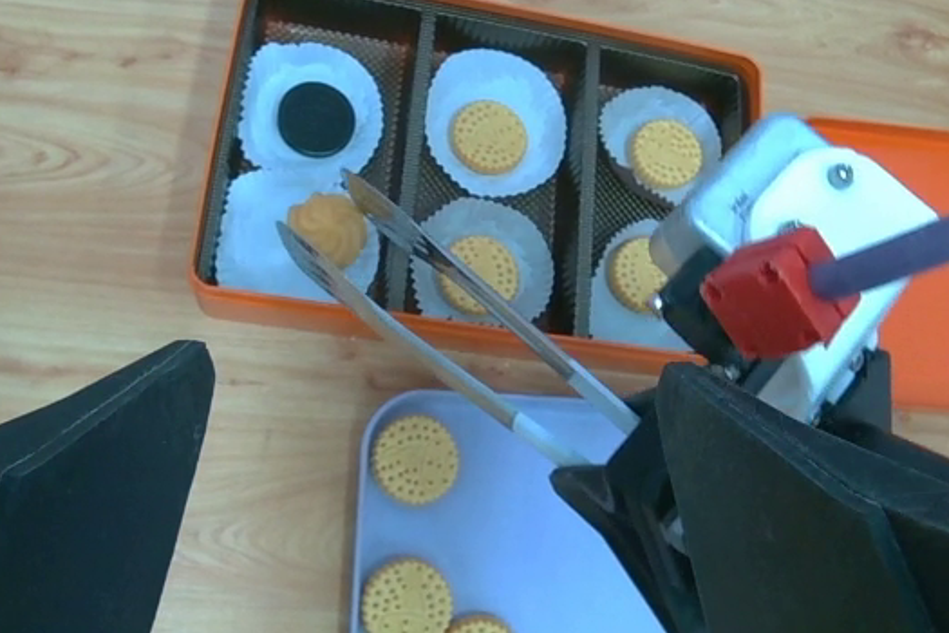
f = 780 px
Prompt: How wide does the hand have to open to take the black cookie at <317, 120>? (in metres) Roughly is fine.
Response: 0.05 metres

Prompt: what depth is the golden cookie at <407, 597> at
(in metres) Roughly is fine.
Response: 0.41 metres

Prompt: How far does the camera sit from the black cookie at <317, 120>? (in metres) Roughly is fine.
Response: 0.46 metres

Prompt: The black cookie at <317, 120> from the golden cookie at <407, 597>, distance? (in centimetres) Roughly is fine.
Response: 27 centimetres

